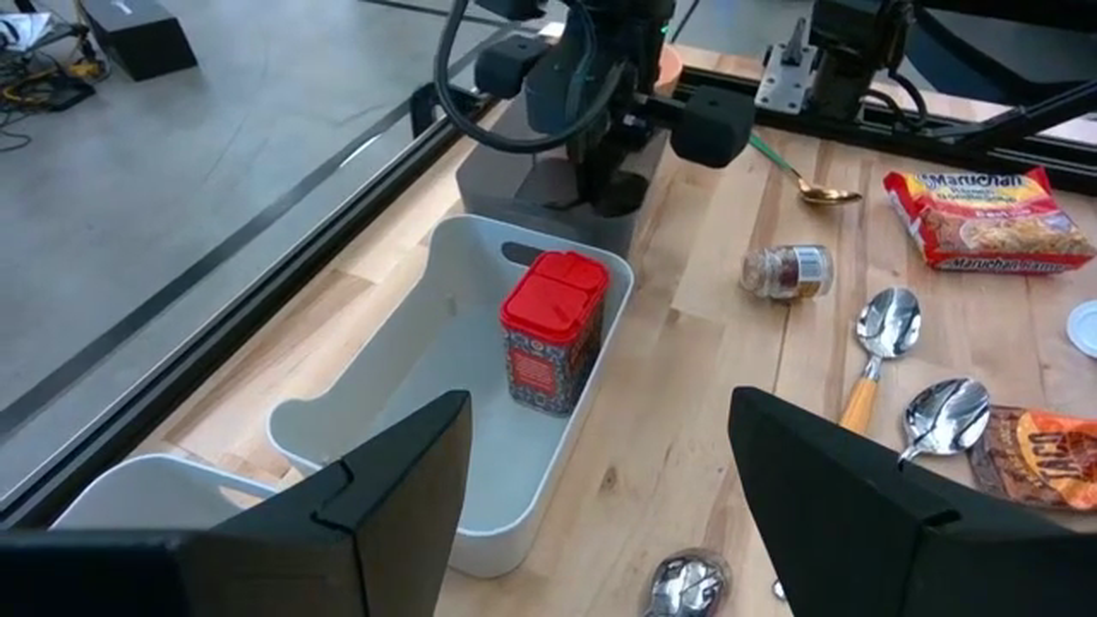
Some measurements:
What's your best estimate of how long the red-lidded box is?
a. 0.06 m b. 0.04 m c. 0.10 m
c. 0.10 m
